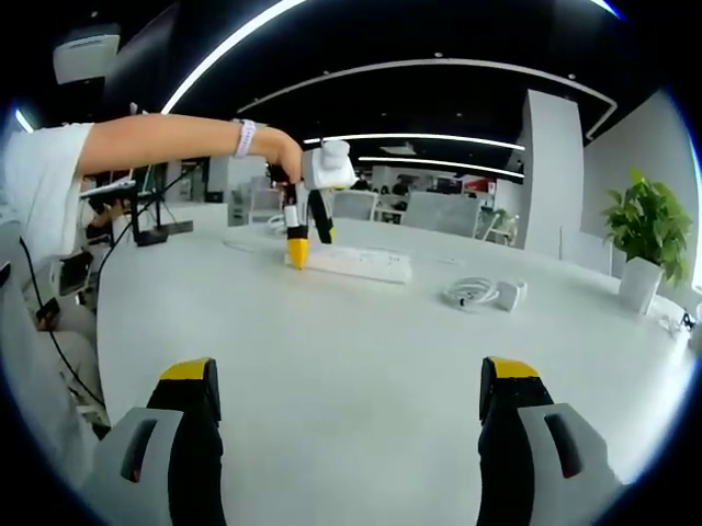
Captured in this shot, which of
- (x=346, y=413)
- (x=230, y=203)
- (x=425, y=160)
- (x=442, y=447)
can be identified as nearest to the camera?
(x=442, y=447)

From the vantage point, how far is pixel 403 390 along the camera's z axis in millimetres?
134

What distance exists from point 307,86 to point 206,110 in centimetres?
207.9

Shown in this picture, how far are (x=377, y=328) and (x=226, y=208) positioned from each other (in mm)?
2204

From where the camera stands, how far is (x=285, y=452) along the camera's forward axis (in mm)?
82

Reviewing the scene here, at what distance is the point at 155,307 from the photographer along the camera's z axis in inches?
7.16

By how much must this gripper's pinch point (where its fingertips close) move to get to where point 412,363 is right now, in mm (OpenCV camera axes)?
(38, 25, 36)

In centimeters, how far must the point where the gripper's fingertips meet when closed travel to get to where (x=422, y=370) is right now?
5.8

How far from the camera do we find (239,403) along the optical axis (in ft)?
0.350

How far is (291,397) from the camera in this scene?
12.1 cm

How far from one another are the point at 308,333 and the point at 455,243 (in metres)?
0.719

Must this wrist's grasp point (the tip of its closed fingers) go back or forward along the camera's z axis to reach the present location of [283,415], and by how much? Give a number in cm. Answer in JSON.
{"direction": "back", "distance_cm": 2.2}

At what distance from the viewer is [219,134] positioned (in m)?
0.255

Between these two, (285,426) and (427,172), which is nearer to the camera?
(285,426)

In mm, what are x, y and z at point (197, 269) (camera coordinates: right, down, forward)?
(-242, 13, 310)

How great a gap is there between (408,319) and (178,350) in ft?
0.722

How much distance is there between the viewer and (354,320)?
0.224m

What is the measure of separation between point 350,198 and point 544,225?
2063 millimetres

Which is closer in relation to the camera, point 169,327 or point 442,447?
point 442,447

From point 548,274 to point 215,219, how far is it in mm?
2346

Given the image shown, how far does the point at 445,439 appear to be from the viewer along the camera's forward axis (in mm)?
92

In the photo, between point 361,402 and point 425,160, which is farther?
point 425,160

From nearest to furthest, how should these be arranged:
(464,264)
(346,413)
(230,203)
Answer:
1. (346,413)
2. (464,264)
3. (230,203)

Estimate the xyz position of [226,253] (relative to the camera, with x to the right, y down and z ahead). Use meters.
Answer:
(-0.243, -0.014, 0.407)

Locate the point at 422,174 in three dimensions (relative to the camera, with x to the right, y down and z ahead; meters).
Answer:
(1.433, -1.712, 4.205)

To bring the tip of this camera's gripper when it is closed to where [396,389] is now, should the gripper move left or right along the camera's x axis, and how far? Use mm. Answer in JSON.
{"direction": "right", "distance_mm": 19}

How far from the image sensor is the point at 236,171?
11.119 feet
